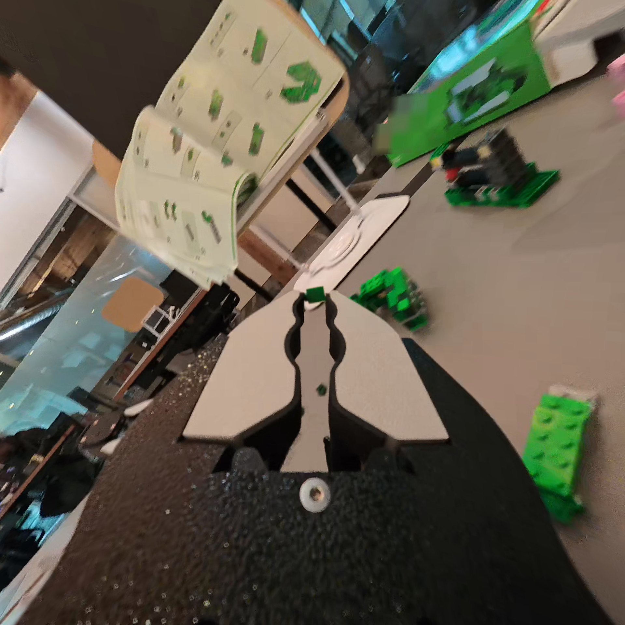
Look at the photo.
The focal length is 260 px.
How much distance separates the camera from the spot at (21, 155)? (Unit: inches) The spot at (21, 155) is at a depth of 111.7 inches.
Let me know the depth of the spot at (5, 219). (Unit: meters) The depth of the spot at (5, 219) is 3.006 meters.
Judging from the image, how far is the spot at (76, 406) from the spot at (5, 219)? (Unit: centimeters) The direct distance between the spot at (76, 406) and the spot at (5, 219) works out to 282.2 centimeters.
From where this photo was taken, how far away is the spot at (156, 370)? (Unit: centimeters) The estimated depth of the spot at (156, 370) from the camera is 184.2 centimeters.
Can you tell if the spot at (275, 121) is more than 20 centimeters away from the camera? yep
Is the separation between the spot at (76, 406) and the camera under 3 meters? nope
